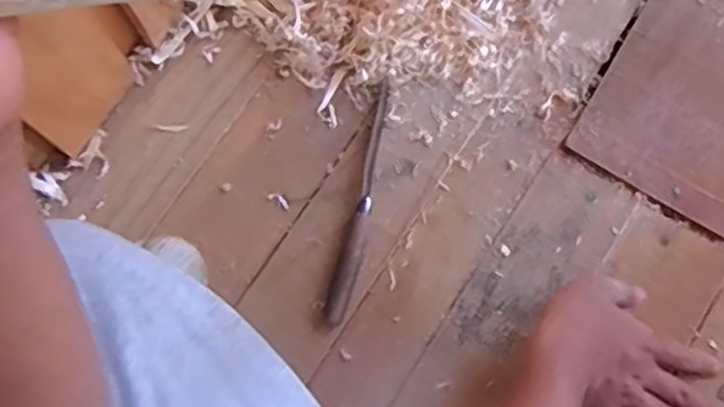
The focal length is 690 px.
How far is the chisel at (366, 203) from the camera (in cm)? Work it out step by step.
Edges: (388, 83), (328, 324)
Real size ≈ 20.8 cm
Size in the image = √((388 - 328)² + (324 - 83)²) = 248 px
Distance = focal length · real size / size in the image = 690 · 20.8 / 248 = 57.9 cm
